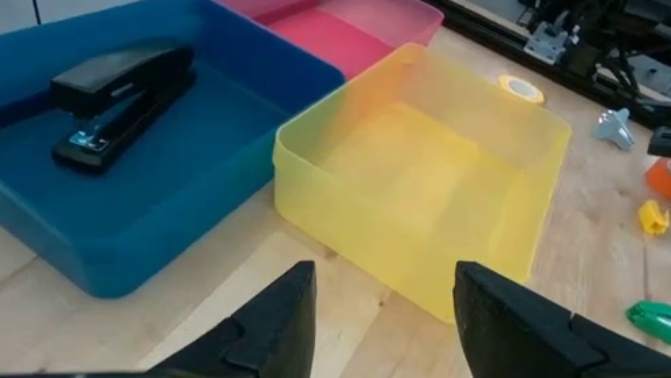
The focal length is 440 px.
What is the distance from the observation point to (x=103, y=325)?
9.53 inches

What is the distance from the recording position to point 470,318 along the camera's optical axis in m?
0.092

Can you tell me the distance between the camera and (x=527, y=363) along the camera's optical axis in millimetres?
70

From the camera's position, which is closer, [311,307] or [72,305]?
[311,307]

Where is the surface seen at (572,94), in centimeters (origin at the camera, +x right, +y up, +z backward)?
(35.6, 14.2, -65.7)

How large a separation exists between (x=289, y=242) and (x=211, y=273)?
0.061 m

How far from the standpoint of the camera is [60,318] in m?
0.239

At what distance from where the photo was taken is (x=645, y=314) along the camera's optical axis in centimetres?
33.8

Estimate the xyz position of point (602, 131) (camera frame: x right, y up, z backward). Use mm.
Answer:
(351, 76, -573)

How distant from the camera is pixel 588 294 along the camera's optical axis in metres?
0.358

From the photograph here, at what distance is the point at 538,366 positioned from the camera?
6.7 cm

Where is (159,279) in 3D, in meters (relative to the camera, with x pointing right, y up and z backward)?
(-0.109, -0.056, -0.271)

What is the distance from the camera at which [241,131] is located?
1.283ft

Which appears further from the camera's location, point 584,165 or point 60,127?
point 584,165

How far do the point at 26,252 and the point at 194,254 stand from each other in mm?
97

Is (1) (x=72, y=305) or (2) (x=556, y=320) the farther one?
(1) (x=72, y=305)

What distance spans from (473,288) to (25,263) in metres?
0.270

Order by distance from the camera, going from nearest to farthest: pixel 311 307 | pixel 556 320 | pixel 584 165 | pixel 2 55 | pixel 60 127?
pixel 556 320 → pixel 311 307 → pixel 2 55 → pixel 60 127 → pixel 584 165

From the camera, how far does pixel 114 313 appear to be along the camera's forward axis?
249 millimetres

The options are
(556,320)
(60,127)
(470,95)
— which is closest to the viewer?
(556,320)

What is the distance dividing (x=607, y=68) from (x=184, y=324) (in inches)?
28.11

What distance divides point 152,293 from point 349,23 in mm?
479

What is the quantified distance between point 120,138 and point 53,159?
0.153 feet
